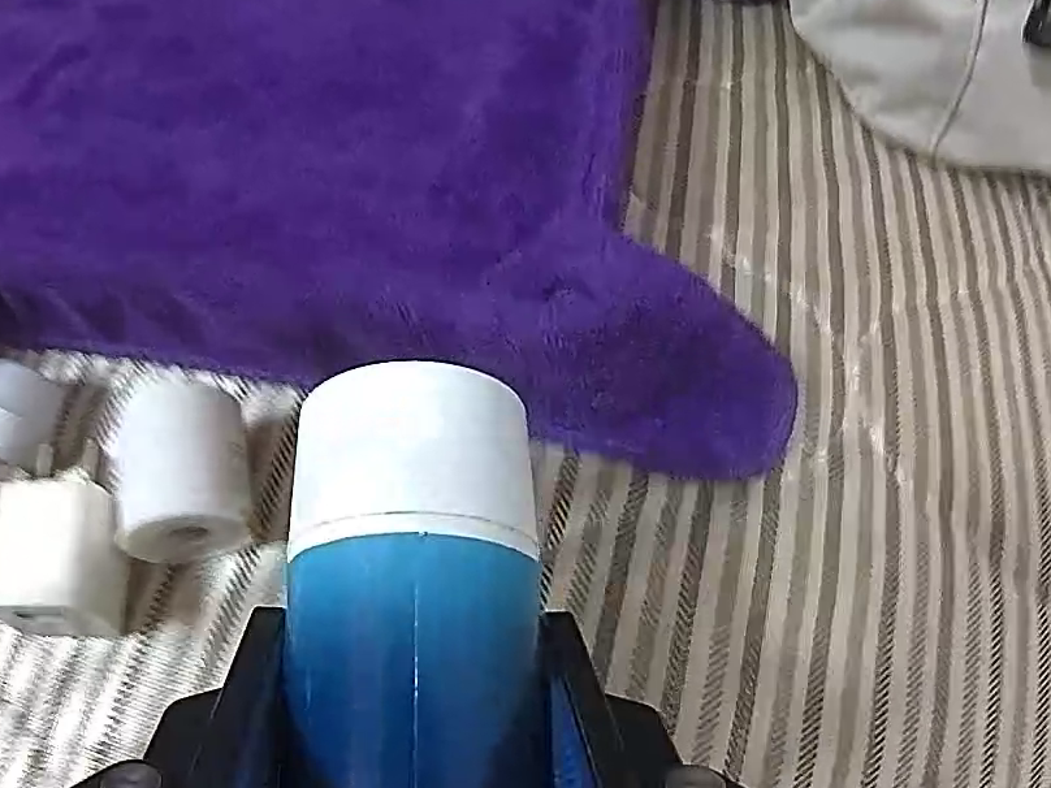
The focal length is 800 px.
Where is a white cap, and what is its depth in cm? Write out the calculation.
Pixel: (407, 444)
Opposite edges: (297, 459), (530, 459)
Apparent span = 530 − 297 = 233 px
Actual span ≈ 3.4 cm
Distance = focal length × actual span ÷ apparent span = 800 × 3.4 ÷ 233 = 11.7 cm
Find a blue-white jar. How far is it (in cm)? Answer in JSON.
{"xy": [414, 756], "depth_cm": 9.0}
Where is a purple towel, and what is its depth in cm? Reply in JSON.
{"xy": [299, 128], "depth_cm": 22.9}
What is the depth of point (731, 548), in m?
0.164
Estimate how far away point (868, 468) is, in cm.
16.9
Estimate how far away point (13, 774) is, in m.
0.152
